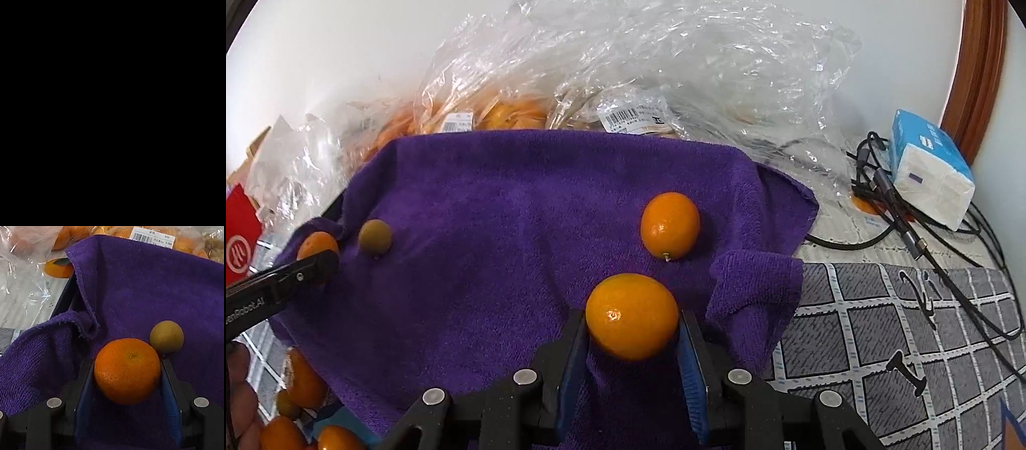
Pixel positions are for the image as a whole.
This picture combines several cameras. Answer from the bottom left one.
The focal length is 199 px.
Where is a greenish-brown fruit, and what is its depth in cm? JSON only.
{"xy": [166, 337], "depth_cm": 14.6}
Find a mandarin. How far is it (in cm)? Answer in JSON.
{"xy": [127, 370], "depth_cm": 9.9}
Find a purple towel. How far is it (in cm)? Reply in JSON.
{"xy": [211, 309], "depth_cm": 20.8}
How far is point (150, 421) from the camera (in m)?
0.119
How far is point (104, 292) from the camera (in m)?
0.191
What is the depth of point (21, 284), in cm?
16.2
